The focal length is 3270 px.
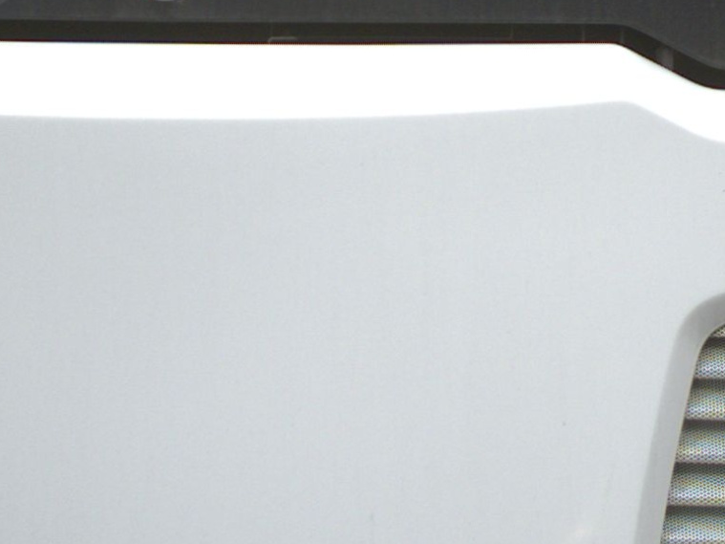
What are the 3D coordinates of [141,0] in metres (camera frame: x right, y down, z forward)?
(-0.25, -0.31, 3.83)

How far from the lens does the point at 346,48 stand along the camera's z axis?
3.81 m

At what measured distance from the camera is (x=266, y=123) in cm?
383

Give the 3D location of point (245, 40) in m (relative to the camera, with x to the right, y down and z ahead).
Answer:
(-0.14, -0.27, 3.84)

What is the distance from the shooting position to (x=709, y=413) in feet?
12.5

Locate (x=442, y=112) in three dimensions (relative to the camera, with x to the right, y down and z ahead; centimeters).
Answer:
(9, -18, 380)

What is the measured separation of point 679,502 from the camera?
3795 mm

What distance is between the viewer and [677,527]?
381cm

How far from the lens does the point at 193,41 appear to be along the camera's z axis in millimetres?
3857

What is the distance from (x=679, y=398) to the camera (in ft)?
12.4

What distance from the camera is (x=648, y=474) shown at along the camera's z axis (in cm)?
378

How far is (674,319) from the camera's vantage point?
13.4 ft
